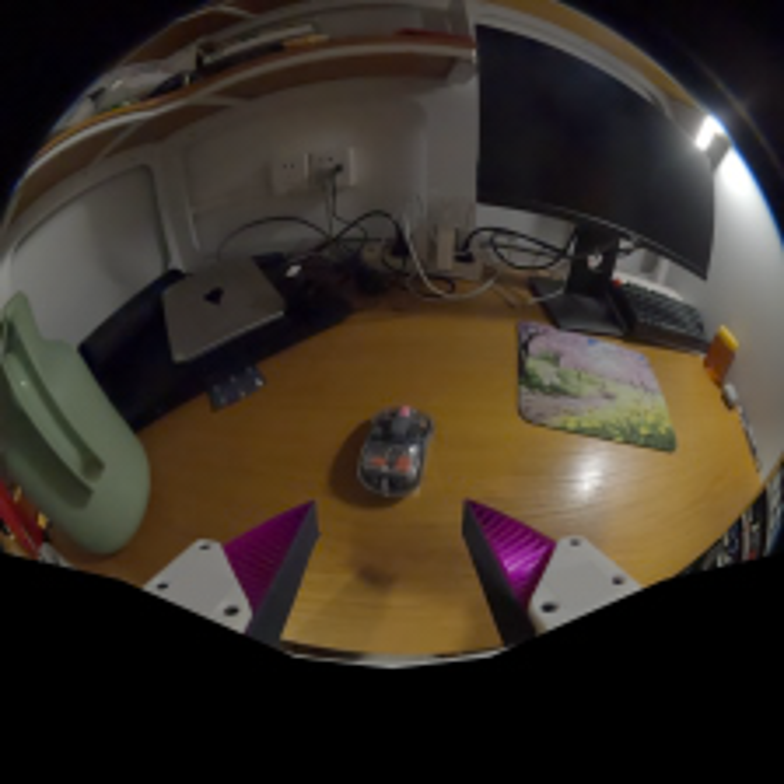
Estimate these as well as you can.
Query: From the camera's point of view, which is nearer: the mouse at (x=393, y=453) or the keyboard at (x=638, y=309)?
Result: mouse
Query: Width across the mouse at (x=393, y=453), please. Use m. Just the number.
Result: 0.052
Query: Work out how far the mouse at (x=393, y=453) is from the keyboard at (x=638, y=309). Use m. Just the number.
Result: 0.522
